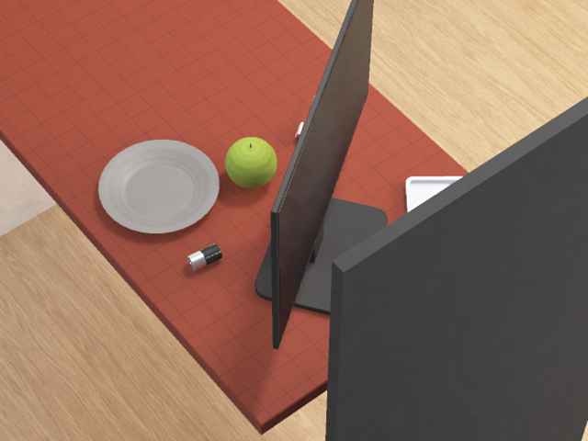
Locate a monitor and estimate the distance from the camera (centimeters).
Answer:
(318, 185), 217.8 centimeters

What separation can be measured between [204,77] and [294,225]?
64.6 cm

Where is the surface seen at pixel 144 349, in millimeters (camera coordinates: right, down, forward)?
(-314, 272, 3186)

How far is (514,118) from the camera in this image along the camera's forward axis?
3584mm

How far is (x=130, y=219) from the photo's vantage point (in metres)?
2.42

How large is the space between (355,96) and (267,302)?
34.5 cm

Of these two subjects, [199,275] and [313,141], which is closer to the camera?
[313,141]

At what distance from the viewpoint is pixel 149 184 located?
97.63 inches

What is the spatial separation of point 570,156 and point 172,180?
0.83 m

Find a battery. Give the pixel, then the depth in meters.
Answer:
[204, 256], 2.365 meters

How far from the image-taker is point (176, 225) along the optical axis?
95.03 inches

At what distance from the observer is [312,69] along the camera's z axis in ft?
8.67

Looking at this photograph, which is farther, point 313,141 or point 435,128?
point 435,128

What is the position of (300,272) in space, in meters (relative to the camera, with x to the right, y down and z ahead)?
(0.010, 0.076, 2.202)

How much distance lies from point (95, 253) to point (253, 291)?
3.463ft

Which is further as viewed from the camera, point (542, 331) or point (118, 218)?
point (118, 218)

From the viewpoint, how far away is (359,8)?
7.156 feet

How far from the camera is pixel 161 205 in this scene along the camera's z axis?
2453 millimetres

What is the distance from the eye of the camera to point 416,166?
2.51 metres
